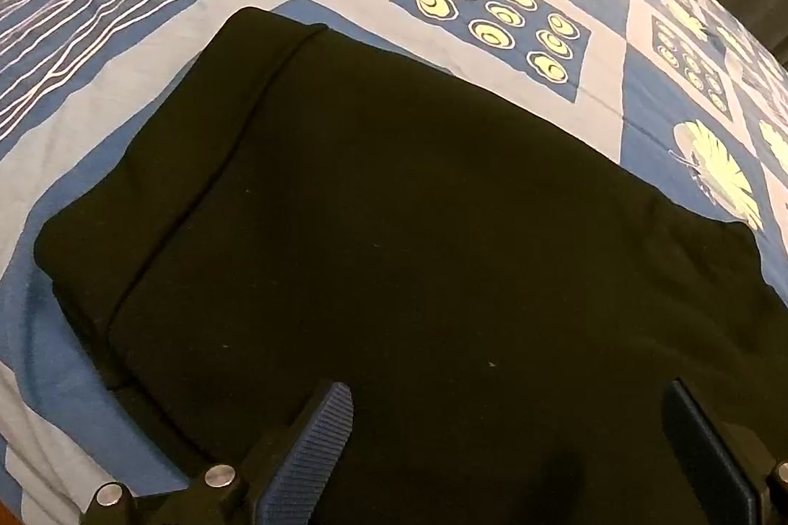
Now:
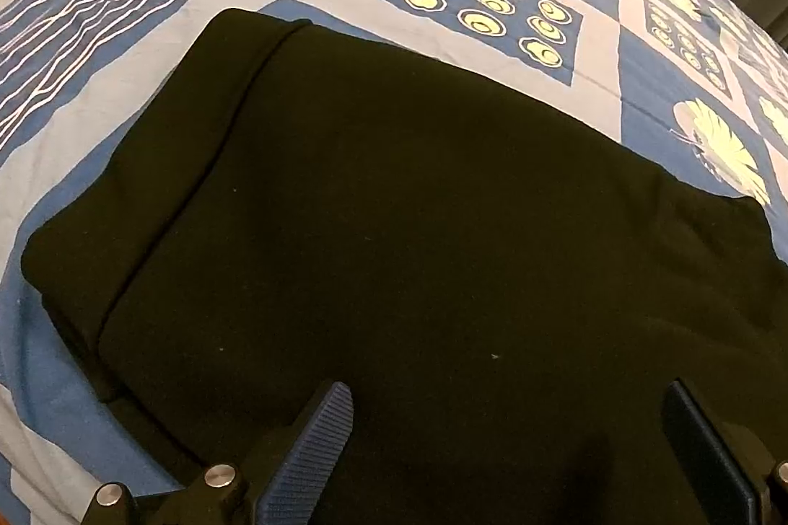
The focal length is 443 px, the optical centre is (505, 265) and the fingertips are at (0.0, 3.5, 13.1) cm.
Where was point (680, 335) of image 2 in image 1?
[668, 355]
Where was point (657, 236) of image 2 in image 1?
[651, 257]
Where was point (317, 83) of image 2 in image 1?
[333, 97]
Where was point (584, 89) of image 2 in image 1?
[588, 107]
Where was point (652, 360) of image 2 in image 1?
[641, 376]
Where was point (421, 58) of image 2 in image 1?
[430, 70]
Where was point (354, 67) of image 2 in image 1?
[367, 76]
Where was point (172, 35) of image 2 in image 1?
[188, 28]
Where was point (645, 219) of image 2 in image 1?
[640, 240]
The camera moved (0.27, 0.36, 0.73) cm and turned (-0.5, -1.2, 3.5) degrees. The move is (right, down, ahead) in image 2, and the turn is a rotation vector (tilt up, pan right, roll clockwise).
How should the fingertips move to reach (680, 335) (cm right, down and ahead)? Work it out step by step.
In image 1: (668, 355)
Lens distortion: small
Corrected for the turn = (668, 355) rotated by (0.5, 1.2, -3.5) degrees = (683, 341)
Shift in y = 341 - 335 = 6 px, too small to triangulate
Depth ≈ 18.1 cm
Right of the camera ≈ 7.6 cm
Down from the camera ≈ 3.1 cm
Offset = (right, down, depth) - fingertips = (7.6, 3.1, 18.1) - (0.0, 3.5, 13.1) = (7.6, -0.4, 5.0) cm
Is that point where the fingertips would close? no
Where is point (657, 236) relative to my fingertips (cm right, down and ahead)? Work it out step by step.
In image 1: (651, 257)
Lens distortion: small
Corrected for the turn = (651, 257) rotated by (0.5, 1.2, -3.5) degrees = (661, 244)
Shift in y = 244 - 236 = 8 px, too small to triangulate
Depth ≈ 20.5 cm
Right of the camera ≈ 7.3 cm
Down from the camera ≈ -1.4 cm
Offset = (right, down, depth) - fingertips = (7.3, -1.4, 20.5) - (0.0, 3.5, 13.1) = (7.3, -4.9, 7.4) cm
Is that point where the fingertips would close? no
